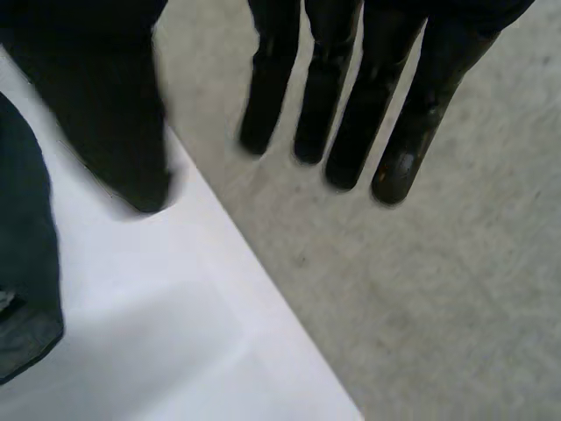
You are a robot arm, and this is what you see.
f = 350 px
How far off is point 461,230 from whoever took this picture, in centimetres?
Approximately 55.5 centimetres.
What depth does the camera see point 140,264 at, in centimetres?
I'd say 43.3 centimetres.
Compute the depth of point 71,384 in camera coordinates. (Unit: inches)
I'd estimate 11.2 inches.
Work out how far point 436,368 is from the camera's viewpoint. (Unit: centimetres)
Estimated at 57.4 centimetres.
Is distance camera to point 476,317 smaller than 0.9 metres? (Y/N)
Y
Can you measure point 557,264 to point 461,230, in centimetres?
Somewhere around 13.7 centimetres.
